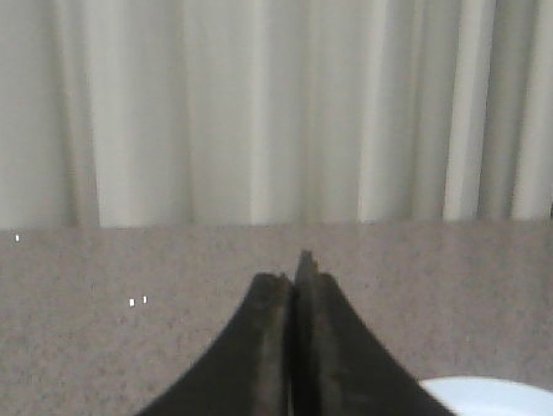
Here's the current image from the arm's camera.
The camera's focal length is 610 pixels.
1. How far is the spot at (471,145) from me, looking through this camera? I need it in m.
About 0.718 m.
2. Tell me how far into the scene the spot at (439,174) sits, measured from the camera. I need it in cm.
74.9 cm.
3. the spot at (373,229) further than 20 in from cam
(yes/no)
Yes.
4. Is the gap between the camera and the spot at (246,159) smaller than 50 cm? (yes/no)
No.
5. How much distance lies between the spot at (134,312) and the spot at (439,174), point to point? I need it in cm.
Straight line: 40.4 cm.
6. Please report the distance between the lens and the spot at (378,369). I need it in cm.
It's about 8.4 cm away.
